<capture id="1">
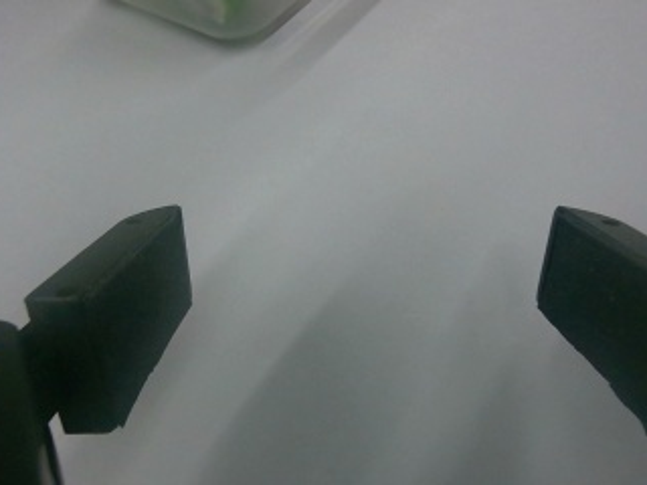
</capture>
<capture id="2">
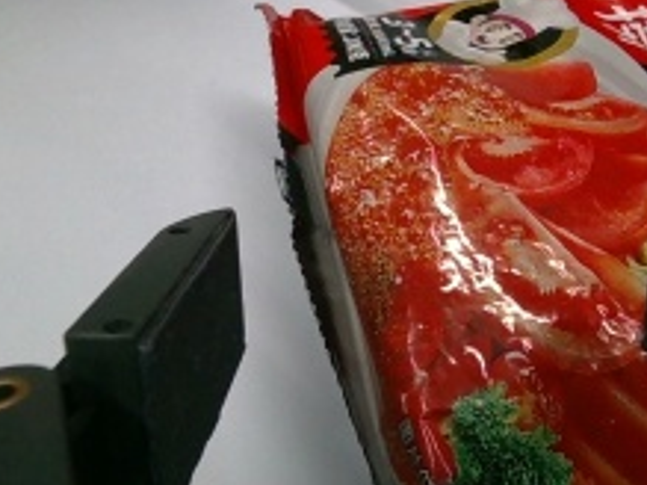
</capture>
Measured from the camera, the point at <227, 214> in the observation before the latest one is 15.1 centimeters away.
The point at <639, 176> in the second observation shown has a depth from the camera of 12.8 centimeters.
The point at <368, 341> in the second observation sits 12.0 centimeters from the camera.
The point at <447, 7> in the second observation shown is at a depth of 17.7 centimeters.
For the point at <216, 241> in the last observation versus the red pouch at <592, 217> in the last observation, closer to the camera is the point at <216, 241> in the last observation.
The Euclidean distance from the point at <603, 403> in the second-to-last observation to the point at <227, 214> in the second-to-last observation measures 12.1 centimeters.
